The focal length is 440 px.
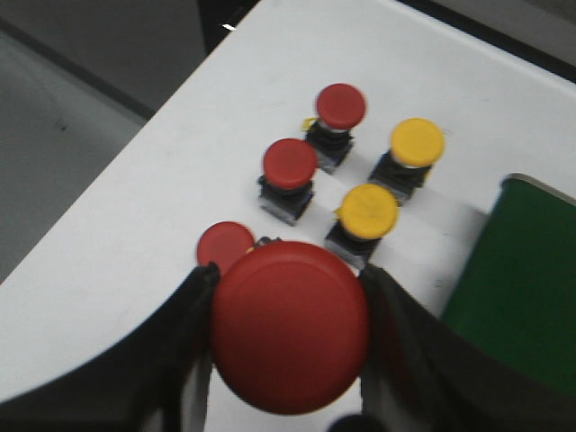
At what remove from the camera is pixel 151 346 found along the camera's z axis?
79 mm

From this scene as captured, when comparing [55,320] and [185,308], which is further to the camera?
[55,320]

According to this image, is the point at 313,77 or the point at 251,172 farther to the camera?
the point at 313,77

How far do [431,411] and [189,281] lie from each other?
6.4 centimetres

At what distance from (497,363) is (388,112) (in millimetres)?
354

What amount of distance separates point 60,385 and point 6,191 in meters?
1.353

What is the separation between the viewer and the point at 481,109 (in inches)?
16.22

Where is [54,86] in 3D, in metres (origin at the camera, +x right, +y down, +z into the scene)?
(-0.705, -0.328, 1.338)

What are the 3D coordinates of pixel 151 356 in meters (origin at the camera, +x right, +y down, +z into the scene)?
(-0.023, 0.027, 0.075)

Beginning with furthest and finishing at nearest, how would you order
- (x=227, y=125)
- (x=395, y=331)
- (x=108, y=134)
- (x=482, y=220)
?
(x=108, y=134) → (x=227, y=125) → (x=482, y=220) → (x=395, y=331)

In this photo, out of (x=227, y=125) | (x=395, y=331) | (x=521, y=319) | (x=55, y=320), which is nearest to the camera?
(x=395, y=331)

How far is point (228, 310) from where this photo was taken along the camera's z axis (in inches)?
4.11

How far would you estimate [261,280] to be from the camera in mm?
106

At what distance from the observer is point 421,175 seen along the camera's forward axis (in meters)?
0.339

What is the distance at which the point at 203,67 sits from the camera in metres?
0.425

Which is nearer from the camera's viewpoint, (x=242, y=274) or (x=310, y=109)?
(x=242, y=274)

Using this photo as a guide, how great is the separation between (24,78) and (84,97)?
0.202 meters

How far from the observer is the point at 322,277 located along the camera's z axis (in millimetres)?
107

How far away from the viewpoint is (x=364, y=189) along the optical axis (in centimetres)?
29.4

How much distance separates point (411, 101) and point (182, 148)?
0.215m

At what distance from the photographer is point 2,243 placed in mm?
1142

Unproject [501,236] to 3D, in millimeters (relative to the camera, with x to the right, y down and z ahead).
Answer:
(138, 26, 288)
